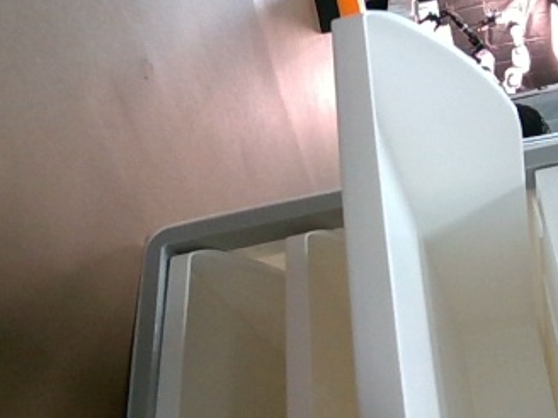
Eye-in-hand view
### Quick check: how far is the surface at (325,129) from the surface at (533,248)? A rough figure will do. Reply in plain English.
Straight-line distance, the surface at (325,129) to the surface at (533,248): 61 centimetres.

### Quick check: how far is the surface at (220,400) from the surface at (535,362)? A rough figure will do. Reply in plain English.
Straight-line distance, the surface at (220,400) to the surface at (535,362): 17 centimetres.

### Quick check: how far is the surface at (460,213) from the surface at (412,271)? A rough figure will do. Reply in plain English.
Straight-line distance, the surface at (460,213) to the surface at (412,271): 6 centimetres.

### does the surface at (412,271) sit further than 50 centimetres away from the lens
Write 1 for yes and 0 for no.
0

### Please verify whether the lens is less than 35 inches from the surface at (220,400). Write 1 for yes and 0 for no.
1

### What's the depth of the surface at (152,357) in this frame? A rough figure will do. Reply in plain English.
From where the picture was taken, the surface at (152,357) is about 33 centimetres away.

